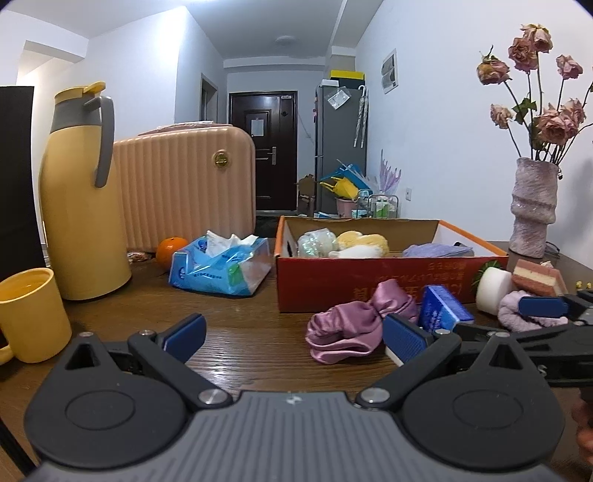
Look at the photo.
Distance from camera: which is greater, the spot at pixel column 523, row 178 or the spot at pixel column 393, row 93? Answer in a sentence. The spot at pixel column 393, row 93 lies farther out.
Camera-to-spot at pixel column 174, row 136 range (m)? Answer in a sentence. The depth is 0.425 m.
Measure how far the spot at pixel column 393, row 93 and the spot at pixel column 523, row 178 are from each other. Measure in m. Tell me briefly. 1.836 m or so.
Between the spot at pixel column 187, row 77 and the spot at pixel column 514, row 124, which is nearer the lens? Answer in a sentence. The closer one is the spot at pixel column 514, row 124.
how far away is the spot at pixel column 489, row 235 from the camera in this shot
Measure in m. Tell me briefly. 0.958 m, roughly.
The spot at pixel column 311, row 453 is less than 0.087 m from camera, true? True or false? True.
